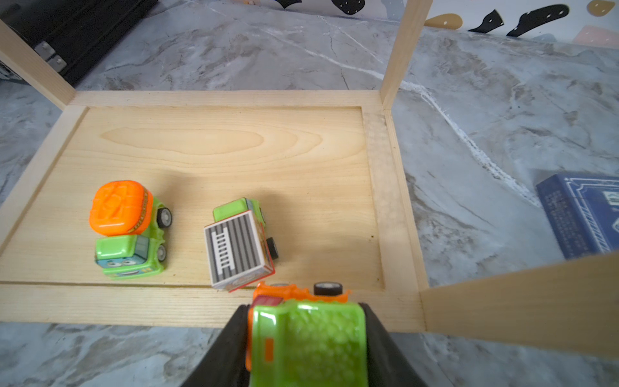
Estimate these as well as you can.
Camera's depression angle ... 63 deg
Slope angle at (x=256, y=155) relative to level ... 1 deg
